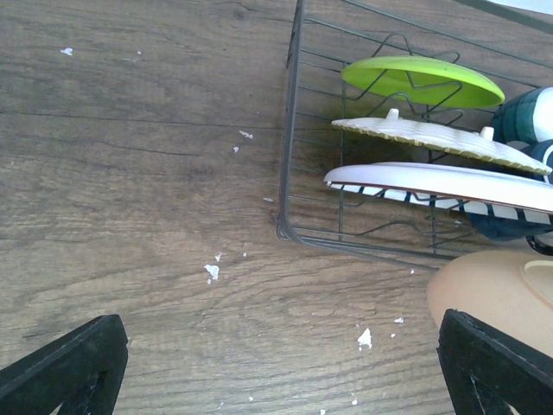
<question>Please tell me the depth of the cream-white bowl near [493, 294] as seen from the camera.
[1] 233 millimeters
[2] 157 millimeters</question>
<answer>2</answer>
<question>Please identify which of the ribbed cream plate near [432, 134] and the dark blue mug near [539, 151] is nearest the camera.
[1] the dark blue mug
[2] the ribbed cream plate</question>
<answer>2</answer>
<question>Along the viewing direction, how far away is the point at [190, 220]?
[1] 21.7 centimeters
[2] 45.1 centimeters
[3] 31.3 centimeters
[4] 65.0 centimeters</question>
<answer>3</answer>
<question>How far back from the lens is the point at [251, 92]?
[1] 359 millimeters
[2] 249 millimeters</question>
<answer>1</answer>
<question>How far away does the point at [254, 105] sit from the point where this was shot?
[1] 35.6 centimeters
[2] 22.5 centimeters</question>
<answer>1</answer>
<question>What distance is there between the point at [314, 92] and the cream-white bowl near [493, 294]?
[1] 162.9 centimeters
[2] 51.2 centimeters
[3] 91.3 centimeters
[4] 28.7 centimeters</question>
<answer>4</answer>
